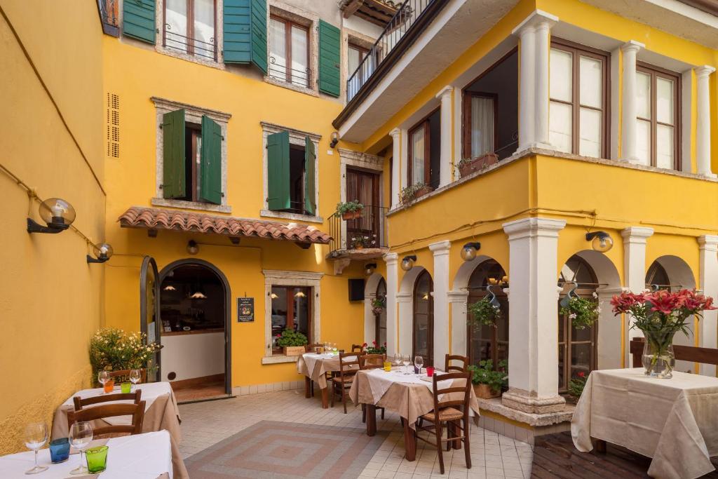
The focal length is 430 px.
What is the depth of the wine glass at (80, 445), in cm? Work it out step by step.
Edge pixels: (80, 421), (80, 474)
True size ≈ 32.6 cm
Apparent size = 474 - 421 = 53 px
Distance from the camera = focal length * true size / apparent size = 430 * 32.6 / 53 = 264.5 cm
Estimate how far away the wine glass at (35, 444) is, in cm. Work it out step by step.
Edge pixels: (36, 422), (36, 474)
True size ≈ 30.2 cm
Apparent size = 474 - 422 = 52 px
Distance from the camera = focal length * true size / apparent size = 430 * 30.2 / 52 = 249.7 cm
